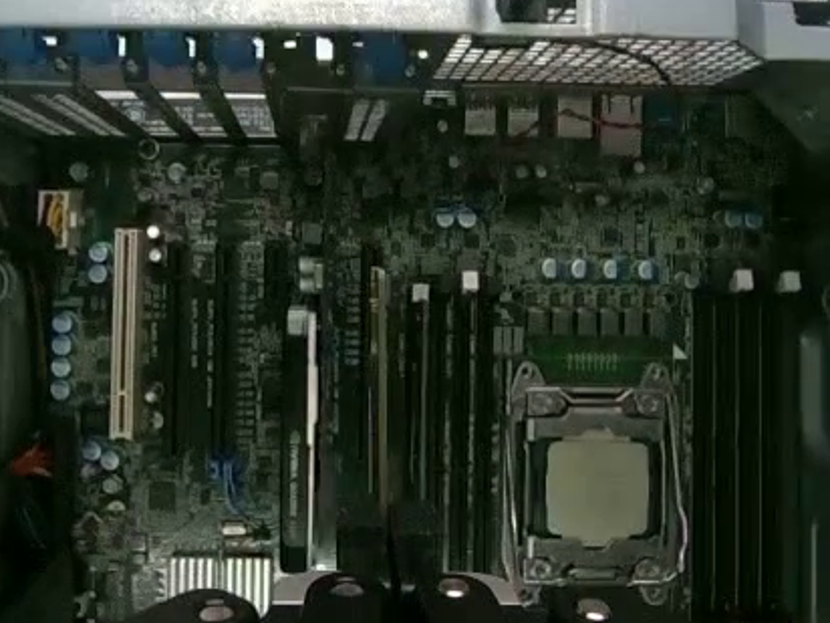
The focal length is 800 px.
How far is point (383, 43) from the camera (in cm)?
22.4
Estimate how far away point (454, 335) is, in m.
0.338
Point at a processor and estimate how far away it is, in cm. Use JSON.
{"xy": [599, 486], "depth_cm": 33.2}
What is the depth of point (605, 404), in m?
0.337
